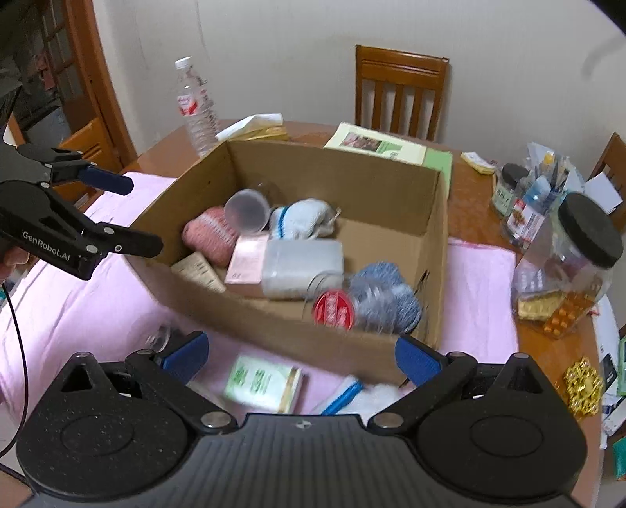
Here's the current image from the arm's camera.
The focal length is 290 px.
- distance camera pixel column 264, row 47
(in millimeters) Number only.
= 1069
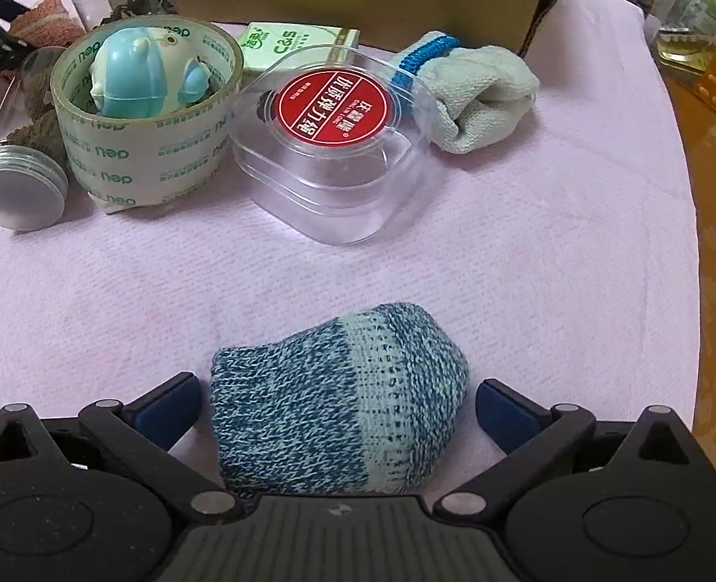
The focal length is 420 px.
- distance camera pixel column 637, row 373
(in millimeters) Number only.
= 155
